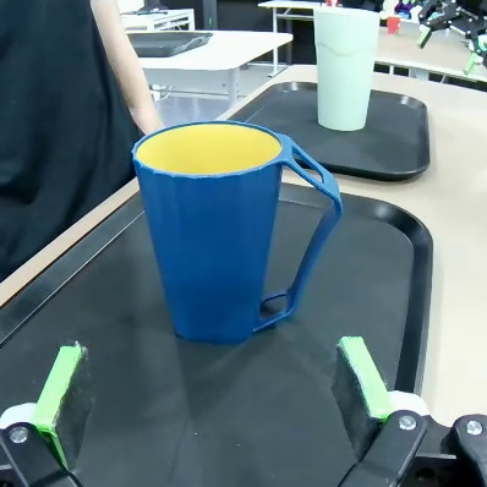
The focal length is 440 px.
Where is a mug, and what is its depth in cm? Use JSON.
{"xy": [219, 237], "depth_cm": 21.5}
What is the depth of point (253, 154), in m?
0.240
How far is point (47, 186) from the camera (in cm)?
43.4
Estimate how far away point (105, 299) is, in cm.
30.3
